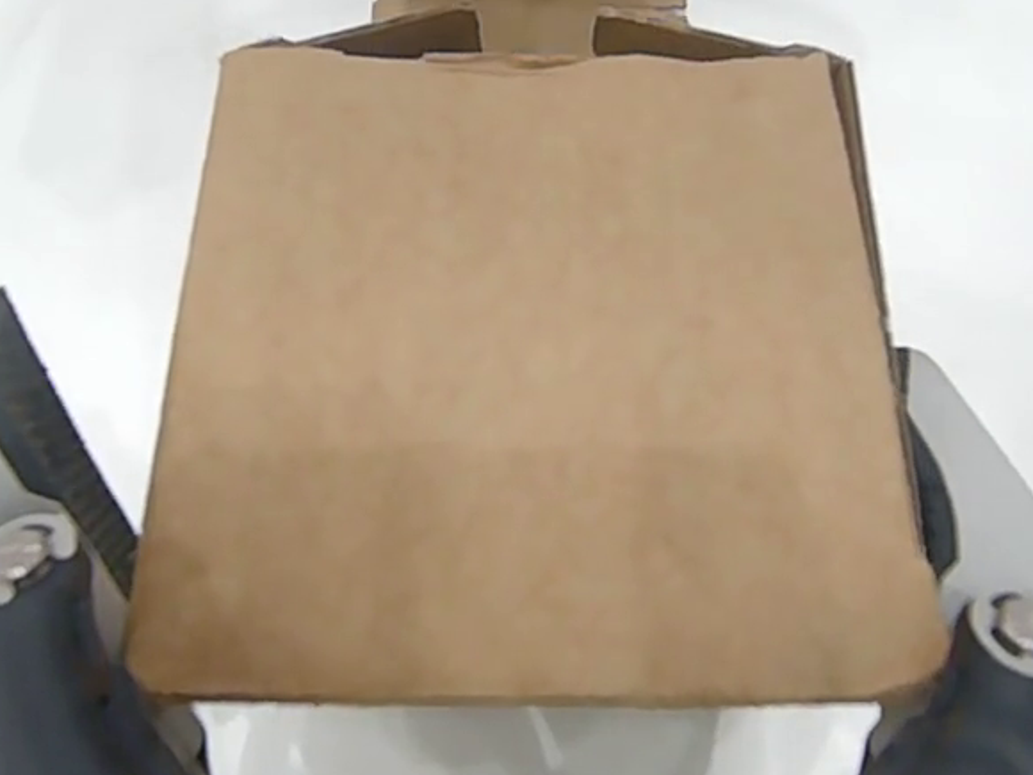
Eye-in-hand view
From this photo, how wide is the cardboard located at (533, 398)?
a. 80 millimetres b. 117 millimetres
a.
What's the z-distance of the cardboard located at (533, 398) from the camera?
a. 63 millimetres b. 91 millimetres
b.
